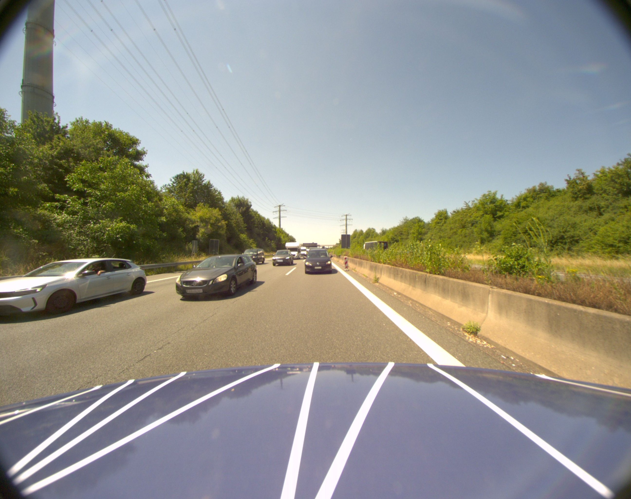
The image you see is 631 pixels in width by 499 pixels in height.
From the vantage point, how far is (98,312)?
21.7ft

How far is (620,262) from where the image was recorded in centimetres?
1542

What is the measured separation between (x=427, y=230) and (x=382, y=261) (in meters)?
54.6

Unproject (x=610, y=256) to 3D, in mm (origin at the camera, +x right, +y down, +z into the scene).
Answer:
(24329, 376, 18334)

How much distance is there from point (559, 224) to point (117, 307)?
3496cm

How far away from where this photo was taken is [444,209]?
5828 cm

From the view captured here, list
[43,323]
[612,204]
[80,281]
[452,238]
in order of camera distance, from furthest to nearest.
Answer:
[452,238] > [612,204] > [80,281] > [43,323]

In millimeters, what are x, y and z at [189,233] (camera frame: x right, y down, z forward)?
(-18923, -2812, 32999)

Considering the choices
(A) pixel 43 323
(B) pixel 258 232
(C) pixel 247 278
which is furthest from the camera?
(B) pixel 258 232

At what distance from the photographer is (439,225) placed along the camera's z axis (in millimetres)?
49941

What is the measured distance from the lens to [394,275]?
26.1ft

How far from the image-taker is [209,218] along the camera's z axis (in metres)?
34.1

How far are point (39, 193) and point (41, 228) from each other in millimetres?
2530

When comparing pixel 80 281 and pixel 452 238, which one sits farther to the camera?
pixel 452 238

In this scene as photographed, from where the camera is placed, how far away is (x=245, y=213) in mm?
68684

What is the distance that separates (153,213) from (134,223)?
3130 mm

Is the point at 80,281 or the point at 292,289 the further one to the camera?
the point at 292,289

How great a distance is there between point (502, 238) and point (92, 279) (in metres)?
39.2

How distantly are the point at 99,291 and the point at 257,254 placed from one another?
1916 cm

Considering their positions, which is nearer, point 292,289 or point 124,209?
point 292,289

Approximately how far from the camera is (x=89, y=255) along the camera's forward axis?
16734 mm

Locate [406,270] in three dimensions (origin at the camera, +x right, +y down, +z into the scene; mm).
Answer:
(2992, 603, 7373)

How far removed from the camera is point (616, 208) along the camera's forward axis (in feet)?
66.9
